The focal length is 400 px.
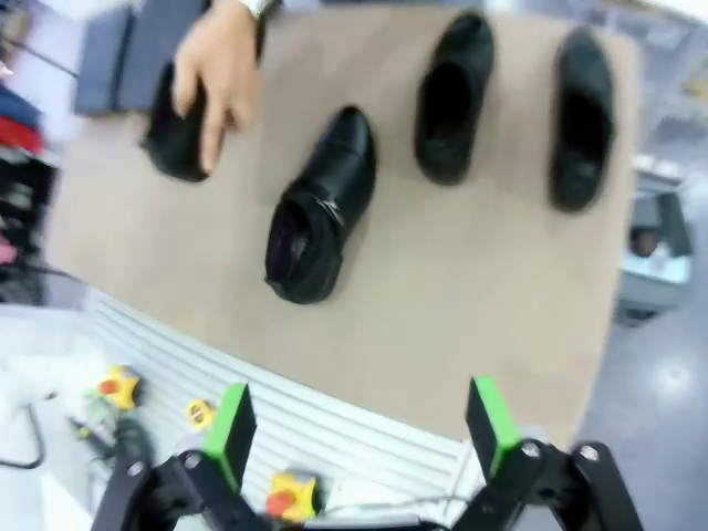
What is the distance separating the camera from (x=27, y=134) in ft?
4.143

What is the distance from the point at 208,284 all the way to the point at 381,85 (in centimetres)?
40.1

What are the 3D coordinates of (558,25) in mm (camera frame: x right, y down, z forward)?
(295, -357, 451)

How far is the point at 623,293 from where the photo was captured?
0.792 meters

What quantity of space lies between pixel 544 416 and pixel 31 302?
133.36 inches

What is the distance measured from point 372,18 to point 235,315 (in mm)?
515

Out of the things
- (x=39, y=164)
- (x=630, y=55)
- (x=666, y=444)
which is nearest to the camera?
(x=630, y=55)

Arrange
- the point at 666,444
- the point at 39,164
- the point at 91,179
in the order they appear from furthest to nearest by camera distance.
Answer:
the point at 39,164
the point at 666,444
the point at 91,179

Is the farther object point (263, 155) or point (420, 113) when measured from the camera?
point (263, 155)

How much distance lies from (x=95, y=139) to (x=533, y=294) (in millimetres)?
960

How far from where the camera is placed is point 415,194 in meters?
0.502

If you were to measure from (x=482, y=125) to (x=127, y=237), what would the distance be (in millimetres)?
655

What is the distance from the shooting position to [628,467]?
1.038m

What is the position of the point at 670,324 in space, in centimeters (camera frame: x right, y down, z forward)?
(107.6, 17.9, 105.6)

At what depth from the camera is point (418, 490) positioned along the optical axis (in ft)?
1.921

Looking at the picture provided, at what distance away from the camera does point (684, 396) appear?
0.998m

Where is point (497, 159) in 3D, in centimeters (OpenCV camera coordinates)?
(17.9, -14.1, 46.9)

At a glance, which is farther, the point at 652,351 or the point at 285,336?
the point at 652,351

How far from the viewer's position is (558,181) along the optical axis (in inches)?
15.06

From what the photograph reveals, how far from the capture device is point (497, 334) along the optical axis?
45.1cm

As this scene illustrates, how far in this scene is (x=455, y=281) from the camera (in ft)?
1.559

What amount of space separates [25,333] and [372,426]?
184.7 centimetres

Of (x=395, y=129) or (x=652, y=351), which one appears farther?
(x=652, y=351)
